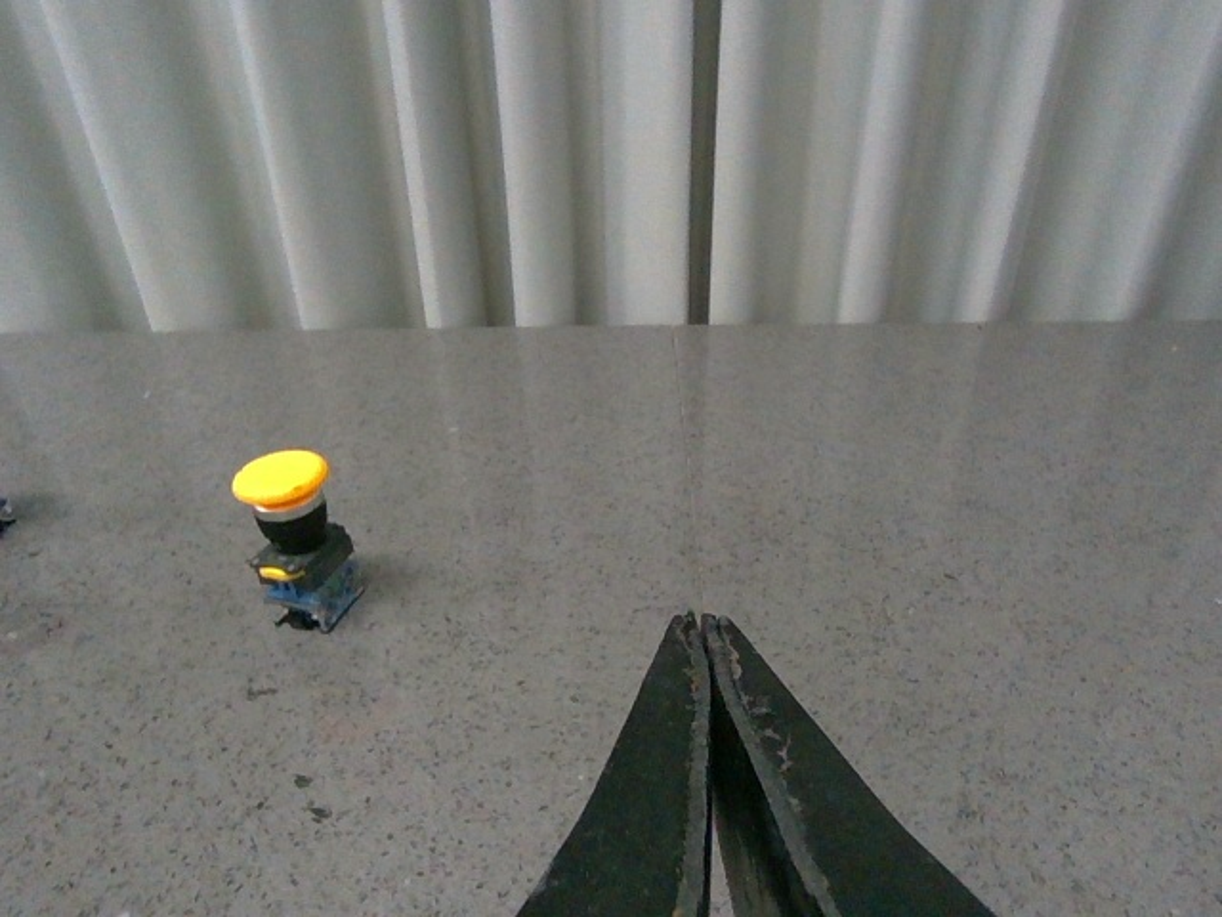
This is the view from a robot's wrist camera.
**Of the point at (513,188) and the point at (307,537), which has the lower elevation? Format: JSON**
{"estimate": "point at (307,537)"}

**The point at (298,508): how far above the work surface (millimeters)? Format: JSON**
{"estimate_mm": 65}

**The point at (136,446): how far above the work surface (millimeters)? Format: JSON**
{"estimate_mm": 0}

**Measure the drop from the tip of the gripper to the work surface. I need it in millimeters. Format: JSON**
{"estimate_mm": 171}

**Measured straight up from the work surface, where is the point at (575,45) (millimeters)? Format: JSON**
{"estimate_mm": 225}

